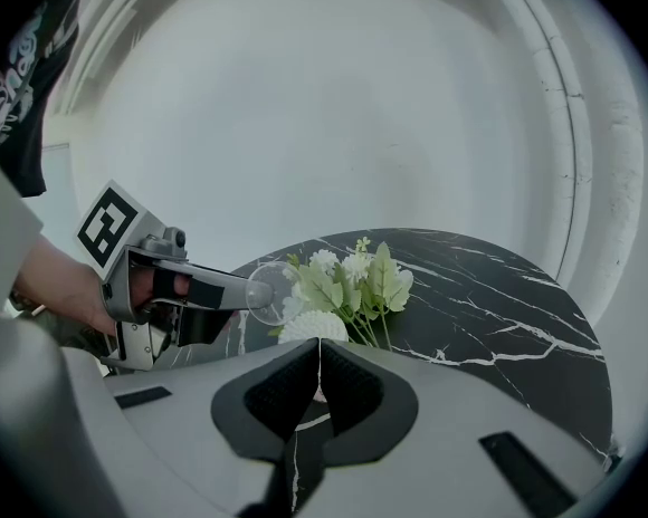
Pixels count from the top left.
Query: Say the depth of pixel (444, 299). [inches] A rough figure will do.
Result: about 8 in
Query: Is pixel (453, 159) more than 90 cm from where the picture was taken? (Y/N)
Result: N
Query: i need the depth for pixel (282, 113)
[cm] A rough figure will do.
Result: about 49 cm
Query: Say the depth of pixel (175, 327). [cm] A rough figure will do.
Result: about 14 cm
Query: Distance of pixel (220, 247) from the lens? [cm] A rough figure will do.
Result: about 76 cm
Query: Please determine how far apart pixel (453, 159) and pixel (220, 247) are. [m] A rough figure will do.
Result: about 1.05 m
